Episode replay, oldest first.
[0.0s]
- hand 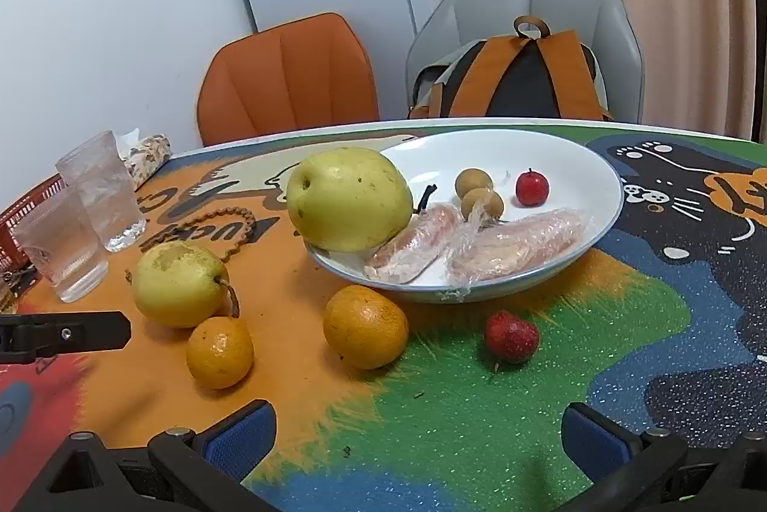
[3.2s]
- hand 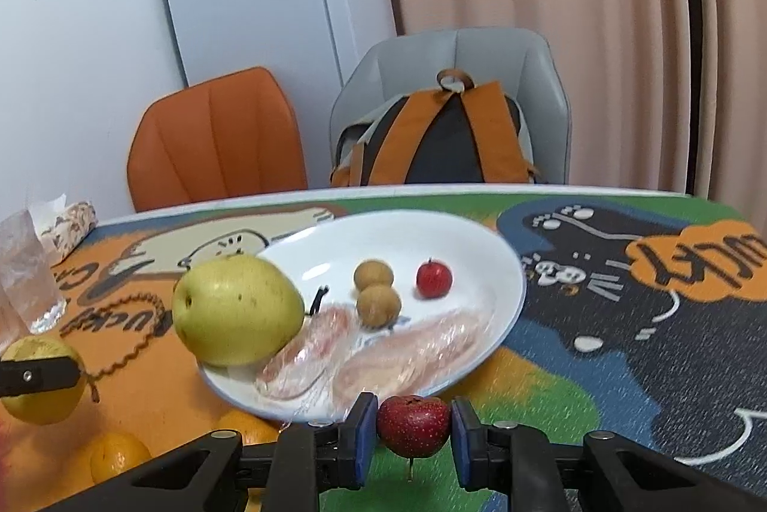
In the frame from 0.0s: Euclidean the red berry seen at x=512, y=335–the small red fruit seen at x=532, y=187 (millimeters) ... 142
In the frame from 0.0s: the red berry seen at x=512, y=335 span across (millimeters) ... 26
